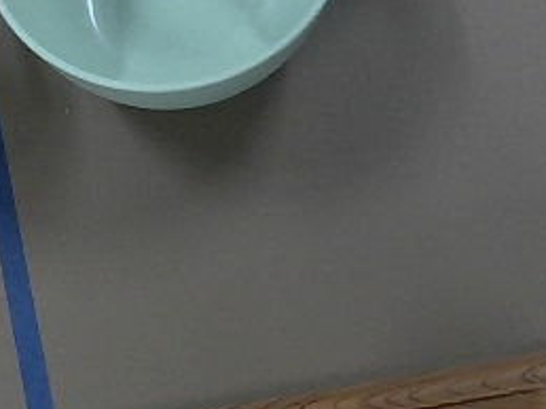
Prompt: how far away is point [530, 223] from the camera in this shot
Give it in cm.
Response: About 38.4 cm from the camera.

